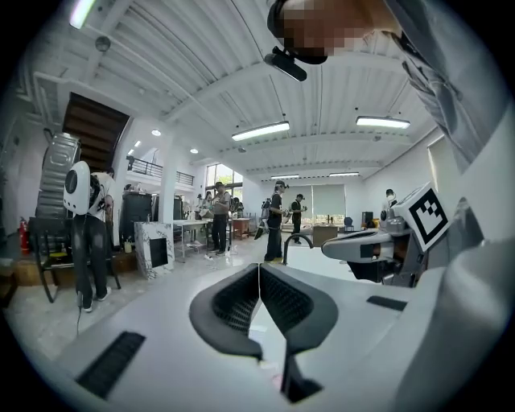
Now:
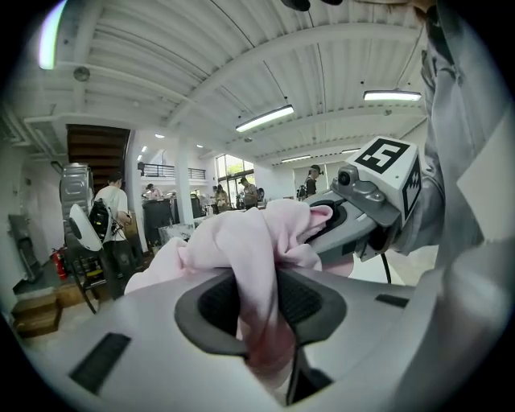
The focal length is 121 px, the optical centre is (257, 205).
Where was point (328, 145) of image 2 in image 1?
[317, 167]
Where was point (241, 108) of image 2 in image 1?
[241, 118]
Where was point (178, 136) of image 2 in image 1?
[174, 134]
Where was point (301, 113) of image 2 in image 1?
[296, 132]
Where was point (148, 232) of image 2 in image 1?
[123, 226]
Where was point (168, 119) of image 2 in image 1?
[168, 114]
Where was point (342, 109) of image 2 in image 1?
[334, 132]
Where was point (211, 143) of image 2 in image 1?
[205, 148]
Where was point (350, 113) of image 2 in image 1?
[341, 137]
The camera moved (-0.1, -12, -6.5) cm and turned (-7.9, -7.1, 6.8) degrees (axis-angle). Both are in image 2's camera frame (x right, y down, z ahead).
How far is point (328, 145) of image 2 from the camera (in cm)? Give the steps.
In image 1: (317, 167)
Lens distortion: too large to triangulate
Depth by eye: about 367.0 cm
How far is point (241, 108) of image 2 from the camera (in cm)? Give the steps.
In image 1: (241, 118)
Lens distortion: too large to triangulate
Depth by eye: about 196.6 cm
